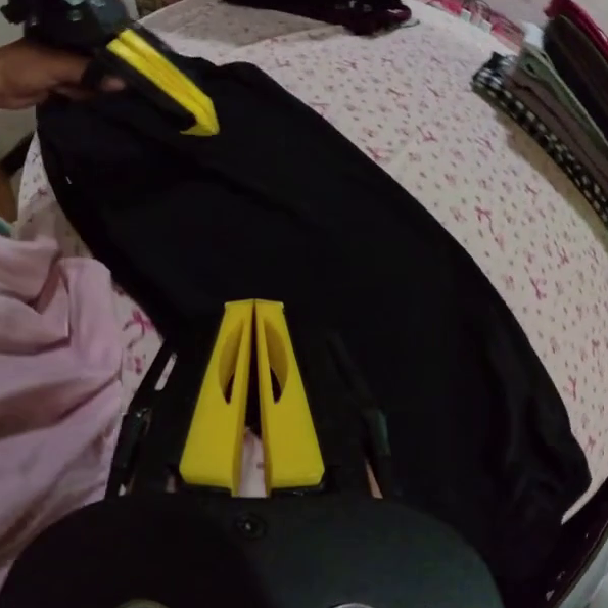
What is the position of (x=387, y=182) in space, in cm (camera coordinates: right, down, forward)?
(10.7, -14.8, 33.5)

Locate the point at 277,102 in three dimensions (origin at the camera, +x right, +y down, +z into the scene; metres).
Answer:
(-0.027, -0.295, 0.363)

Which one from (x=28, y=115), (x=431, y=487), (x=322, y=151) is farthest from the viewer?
(x=28, y=115)

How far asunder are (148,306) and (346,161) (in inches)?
11.51

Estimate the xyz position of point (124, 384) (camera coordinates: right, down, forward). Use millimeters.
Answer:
(-177, 82, 242)

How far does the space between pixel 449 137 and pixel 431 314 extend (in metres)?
0.322

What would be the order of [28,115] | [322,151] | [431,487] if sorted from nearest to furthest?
[431,487]
[322,151]
[28,115]

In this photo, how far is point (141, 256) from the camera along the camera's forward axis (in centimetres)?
27.5

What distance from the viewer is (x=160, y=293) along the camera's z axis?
0.267 m

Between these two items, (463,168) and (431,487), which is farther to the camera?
(463,168)

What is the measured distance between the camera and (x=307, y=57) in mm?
444

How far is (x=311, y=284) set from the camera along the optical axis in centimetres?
29.1

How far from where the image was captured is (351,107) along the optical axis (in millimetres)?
399

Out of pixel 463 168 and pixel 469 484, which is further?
pixel 463 168

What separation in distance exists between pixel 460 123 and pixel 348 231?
1.197 feet

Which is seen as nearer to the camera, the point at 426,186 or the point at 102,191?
the point at 102,191

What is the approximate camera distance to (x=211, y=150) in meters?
0.324

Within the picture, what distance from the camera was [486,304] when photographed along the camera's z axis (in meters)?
0.311

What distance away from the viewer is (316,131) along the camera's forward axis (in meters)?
0.354

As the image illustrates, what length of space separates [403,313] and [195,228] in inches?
9.45

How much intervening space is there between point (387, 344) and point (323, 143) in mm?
263

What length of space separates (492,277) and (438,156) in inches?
7.67

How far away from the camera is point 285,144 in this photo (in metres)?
0.340
